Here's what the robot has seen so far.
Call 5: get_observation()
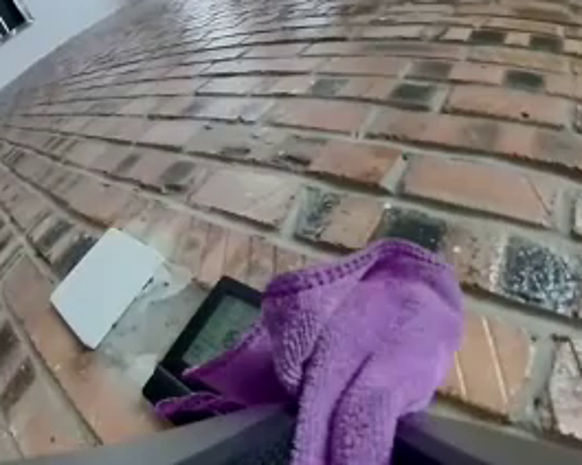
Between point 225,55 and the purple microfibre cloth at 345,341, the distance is 0.607 m.
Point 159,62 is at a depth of 0.708 m.
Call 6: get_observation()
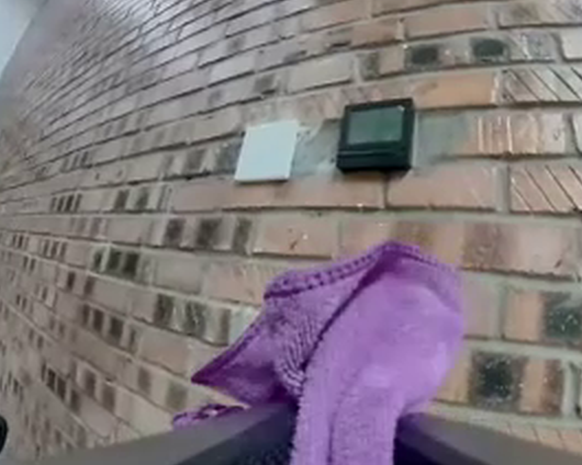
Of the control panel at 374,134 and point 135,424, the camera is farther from point 135,424.
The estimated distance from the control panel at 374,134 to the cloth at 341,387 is 0.325 m.
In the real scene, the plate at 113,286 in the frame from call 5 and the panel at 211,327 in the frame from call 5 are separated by 0.113 m, point to point.
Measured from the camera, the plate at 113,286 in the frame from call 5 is 0.249 m away.
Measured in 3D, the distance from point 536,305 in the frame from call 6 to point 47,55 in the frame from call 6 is 2.486 m.
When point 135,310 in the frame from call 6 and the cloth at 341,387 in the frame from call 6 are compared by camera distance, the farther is point 135,310 in the frame from call 6.
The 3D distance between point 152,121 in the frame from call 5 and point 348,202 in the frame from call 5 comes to 0.362 m.
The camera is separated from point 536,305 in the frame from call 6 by 0.234 m.
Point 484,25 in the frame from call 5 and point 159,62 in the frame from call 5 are 0.669 m apart.
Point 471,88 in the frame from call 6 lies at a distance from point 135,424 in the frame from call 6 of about 0.674 m.
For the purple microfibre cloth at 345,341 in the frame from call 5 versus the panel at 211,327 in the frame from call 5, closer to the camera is the purple microfibre cloth.
